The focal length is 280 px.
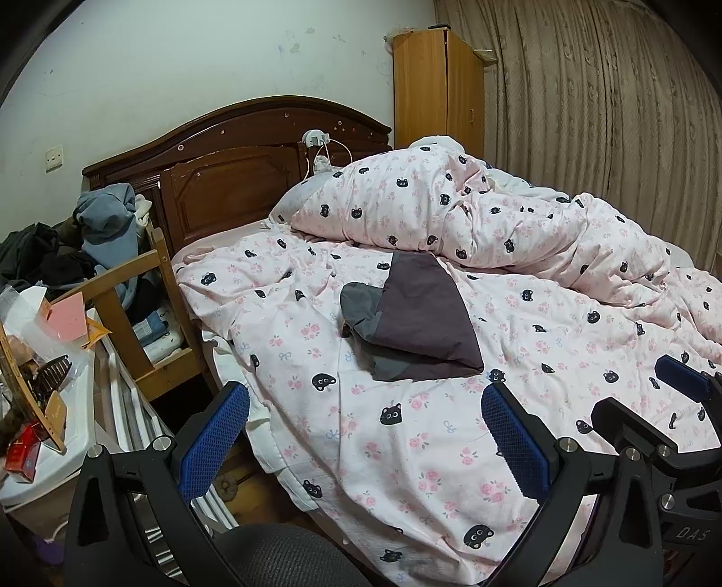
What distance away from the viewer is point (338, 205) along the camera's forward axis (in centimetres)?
71.6

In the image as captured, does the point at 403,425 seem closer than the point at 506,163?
Yes

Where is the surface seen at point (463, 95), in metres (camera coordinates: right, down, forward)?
(0.685, -1.412, 1.377)

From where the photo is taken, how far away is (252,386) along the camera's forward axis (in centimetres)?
38.8

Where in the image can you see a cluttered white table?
(59, 456)

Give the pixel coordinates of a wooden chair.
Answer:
[118, 325]

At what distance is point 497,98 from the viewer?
1.541 meters

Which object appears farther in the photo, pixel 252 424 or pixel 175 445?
pixel 252 424

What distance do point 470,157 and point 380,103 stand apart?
113.1 cm

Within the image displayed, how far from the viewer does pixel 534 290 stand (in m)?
0.521

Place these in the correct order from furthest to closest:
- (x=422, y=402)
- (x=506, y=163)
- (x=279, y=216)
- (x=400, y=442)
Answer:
(x=506, y=163), (x=279, y=216), (x=422, y=402), (x=400, y=442)

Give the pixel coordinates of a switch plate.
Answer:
(54, 158)

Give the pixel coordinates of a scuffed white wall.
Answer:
(180,67)

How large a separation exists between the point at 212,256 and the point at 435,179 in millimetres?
581

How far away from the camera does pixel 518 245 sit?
555 mm

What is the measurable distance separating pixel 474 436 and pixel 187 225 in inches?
45.96

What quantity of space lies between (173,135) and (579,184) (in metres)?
2.464

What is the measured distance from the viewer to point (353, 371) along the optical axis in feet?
1.183

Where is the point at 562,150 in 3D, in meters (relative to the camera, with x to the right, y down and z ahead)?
(1.479, -1.134, 1.390)

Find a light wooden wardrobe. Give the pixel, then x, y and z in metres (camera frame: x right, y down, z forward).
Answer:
(435, 88), at (0.465, -1.355, 1.302)

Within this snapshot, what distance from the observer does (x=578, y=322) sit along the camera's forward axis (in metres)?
0.423

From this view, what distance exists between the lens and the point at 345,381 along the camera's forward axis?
0.339 metres

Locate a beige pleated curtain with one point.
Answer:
(600, 118)
